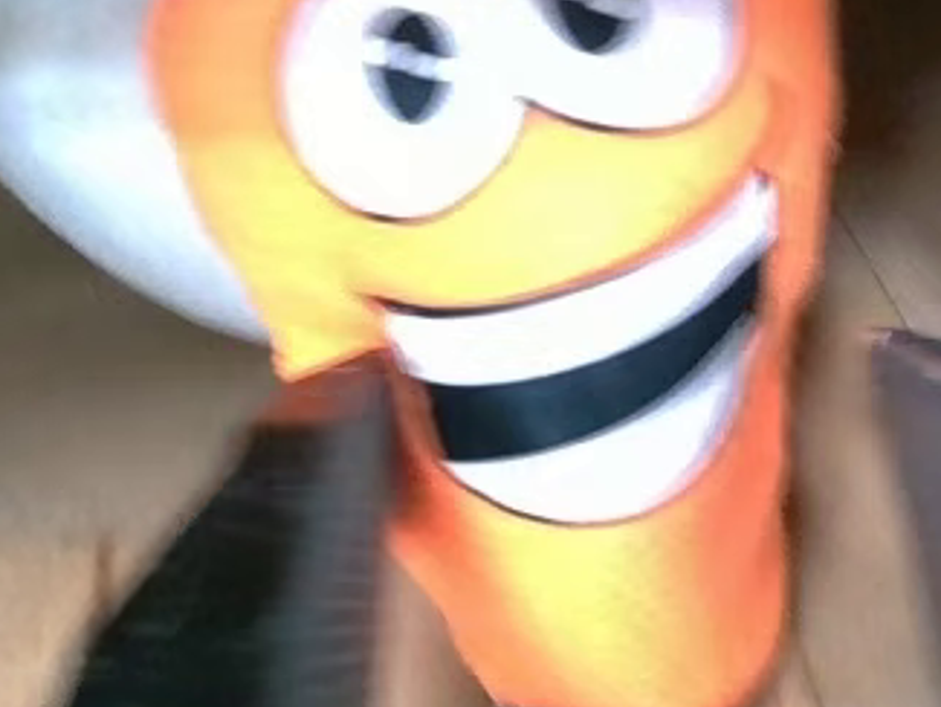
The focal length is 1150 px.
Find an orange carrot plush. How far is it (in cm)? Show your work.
Pixel: (522, 204)
Edge pixels: (199, 201), (834, 122)
Span in pixels = sqrt((834 - 199)^2 + (201 - 122)^2) = 640 px
True span ≈ 6.0 cm
Distance from the camera = focal length * true span / span in pixels = 1150 * 6.0 / 640 = 10.8 cm
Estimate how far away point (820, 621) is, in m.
0.115
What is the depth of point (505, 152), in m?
0.099
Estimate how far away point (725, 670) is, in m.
0.113
